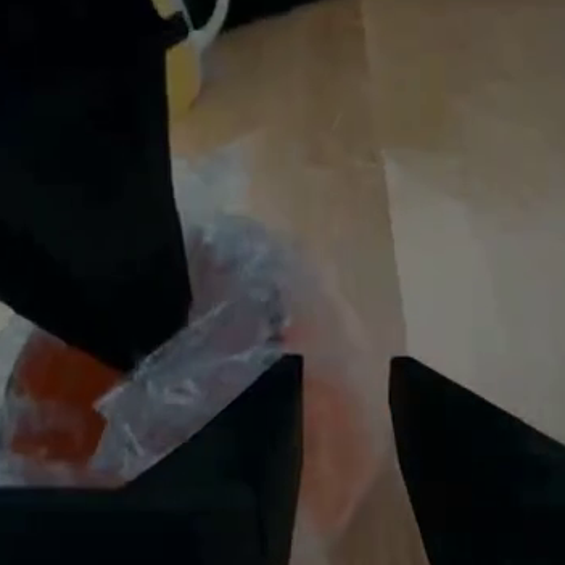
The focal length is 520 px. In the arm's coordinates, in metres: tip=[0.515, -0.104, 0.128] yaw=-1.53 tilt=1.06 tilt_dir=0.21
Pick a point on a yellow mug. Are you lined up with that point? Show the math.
Yellow mug: pixel (179, 65)
Spot straight below the gripper: (413, 519)
Error right in the image ≈ -0.112 m
Error up in the image ≈ 0.295 m
Image right, in the arm's axes = (cos(yaw), sin(yaw)) = (cos(-1.53), sin(-1.53)) = (0.041, -0.999)
Image up, in the arm's axes = (-sin(yaw), cos(yaw)) = (0.999, 0.041)
Move = error right * image right + error up * image up = -0.112 * (0.041, -0.999) + 0.295 * (0.999, 0.041) = (0.290, 0.124) m
New position = tip + move = (0.515, -0.104) + (0.290, 0.124) = (0.805, 0.020) m
Distance to move = sqrt(0.290^2 + 0.124^2) = 0.315 m
Lined up (within 0.02 m)? 0.315 >= 0.02, so no
